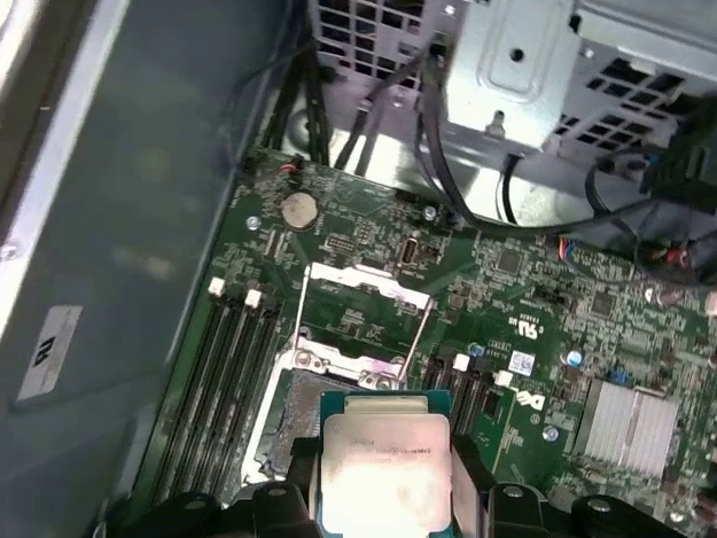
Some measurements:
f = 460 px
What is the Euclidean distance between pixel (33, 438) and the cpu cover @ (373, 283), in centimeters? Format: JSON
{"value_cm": 16.6}

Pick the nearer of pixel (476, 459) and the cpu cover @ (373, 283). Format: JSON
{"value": "pixel (476, 459)"}

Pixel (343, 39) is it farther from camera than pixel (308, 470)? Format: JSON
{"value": true}

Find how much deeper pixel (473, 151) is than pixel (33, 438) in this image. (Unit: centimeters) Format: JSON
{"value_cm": 13.0}

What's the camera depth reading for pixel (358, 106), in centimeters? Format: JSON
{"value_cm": 27.9}

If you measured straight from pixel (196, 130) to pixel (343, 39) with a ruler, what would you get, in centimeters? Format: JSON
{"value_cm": 10.1}

